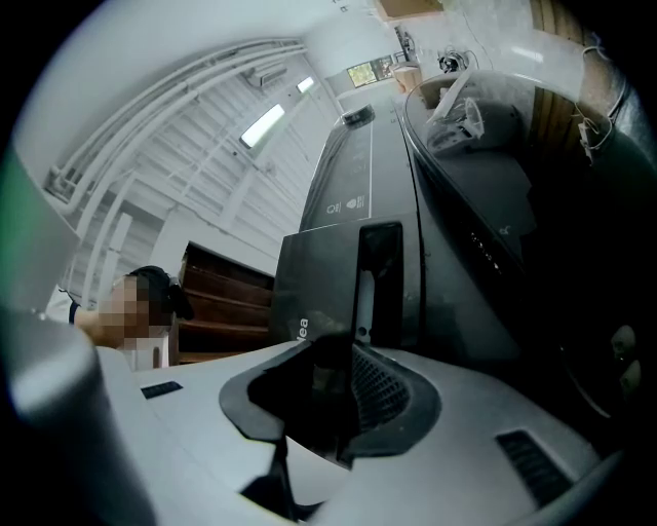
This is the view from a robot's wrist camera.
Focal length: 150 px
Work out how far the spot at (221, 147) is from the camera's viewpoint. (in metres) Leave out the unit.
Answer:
1.513
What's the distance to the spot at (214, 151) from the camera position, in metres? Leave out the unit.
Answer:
1.364
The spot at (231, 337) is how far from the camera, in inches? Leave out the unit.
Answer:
48.3
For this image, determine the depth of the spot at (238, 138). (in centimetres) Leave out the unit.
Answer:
170.4
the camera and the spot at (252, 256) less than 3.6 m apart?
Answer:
yes
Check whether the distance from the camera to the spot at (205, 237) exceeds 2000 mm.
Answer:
no
